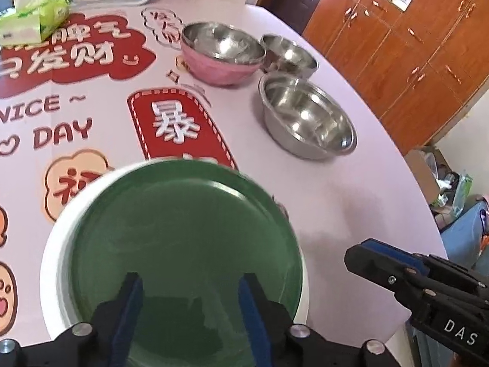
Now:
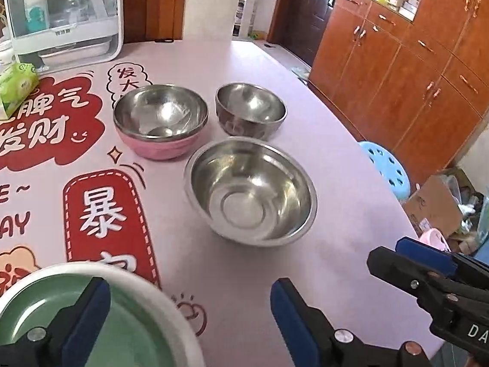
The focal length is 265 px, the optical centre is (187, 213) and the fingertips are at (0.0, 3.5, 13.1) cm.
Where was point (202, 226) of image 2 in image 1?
[267, 141]
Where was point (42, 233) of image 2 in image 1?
[111, 137]
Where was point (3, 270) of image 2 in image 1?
[65, 176]
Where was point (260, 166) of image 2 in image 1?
[306, 103]
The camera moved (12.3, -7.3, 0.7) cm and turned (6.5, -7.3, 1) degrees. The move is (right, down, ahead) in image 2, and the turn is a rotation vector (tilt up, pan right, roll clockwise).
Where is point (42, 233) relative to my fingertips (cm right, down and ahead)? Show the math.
In image 1: (111, 137)
Lens distortion: too large to triangulate
Depth by eye ≈ 27.8 cm
Right of the camera ≈ -17.0 cm
Down from the camera ≈ 2.3 cm
Offset = (right, down, depth) - fingertips = (-17.0, 2.3, 27.8) - (0.0, 3.5, 13.1) = (-17.0, -1.2, 14.7) cm
Would the fingertips close on that exact spot? no
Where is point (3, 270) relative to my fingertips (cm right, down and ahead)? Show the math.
In image 1: (65, 176)
Lens distortion: too large to triangulate
Depth by eye ≈ 24.6 cm
Right of the camera ≈ -21.1 cm
Down from the camera ≈ 6.6 cm
Offset = (right, down, depth) - fingertips = (-21.1, 6.6, 24.6) - (0.0, 3.5, 13.1) = (-21.1, 3.1, 11.5) cm
Would the fingertips close on that exact spot? no
